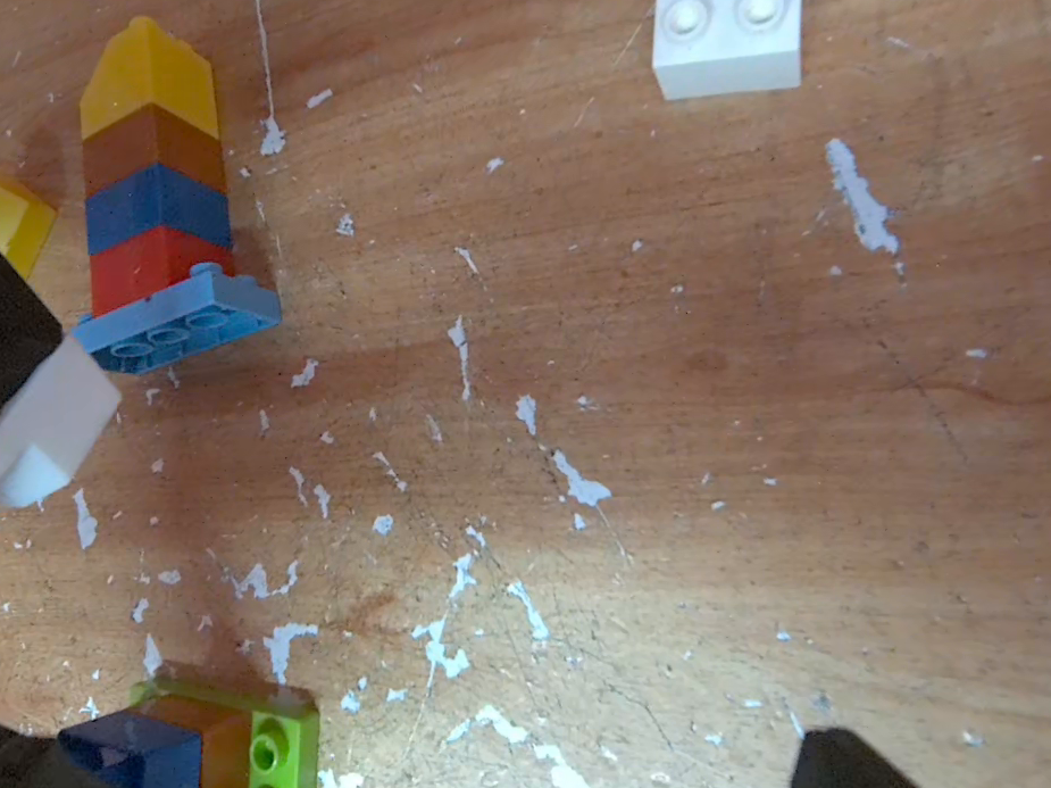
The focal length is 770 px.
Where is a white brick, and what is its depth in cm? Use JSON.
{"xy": [730, 5], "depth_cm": 17.7}
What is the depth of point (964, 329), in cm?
16.4
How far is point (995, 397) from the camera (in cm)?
15.9
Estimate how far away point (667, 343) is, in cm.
19.1
